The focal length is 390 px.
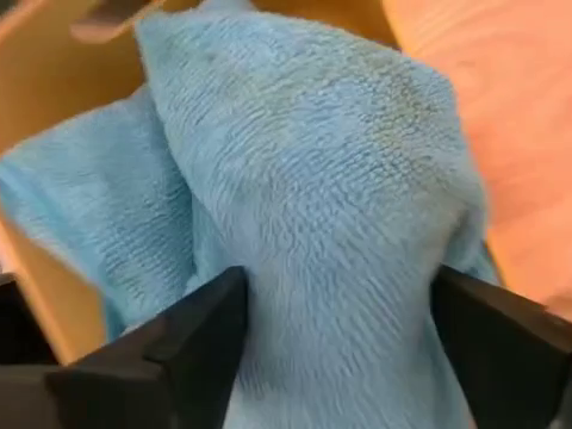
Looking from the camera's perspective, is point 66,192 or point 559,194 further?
point 559,194

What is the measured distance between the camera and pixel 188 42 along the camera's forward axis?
10.2 centimetres

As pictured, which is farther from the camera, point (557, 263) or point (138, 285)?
point (557, 263)

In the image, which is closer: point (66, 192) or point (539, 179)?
point (66, 192)

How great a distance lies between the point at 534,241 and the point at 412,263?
12.7 cm

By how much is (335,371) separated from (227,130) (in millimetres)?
63

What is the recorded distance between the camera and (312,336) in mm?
89

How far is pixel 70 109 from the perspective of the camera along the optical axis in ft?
0.502

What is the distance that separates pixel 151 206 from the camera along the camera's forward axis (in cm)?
11.0

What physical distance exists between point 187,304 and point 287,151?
4.1cm

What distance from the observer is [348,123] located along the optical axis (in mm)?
90

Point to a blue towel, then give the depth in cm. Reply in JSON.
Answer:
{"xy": [309, 192], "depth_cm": 8.9}

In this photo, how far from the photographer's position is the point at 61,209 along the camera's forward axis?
108 millimetres

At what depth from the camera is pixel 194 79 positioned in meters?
0.101

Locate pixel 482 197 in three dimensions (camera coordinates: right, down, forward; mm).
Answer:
(50, -4, 97)

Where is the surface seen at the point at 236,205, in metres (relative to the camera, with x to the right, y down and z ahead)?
(-0.012, -0.002, 0.095)

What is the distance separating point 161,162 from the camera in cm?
11.2
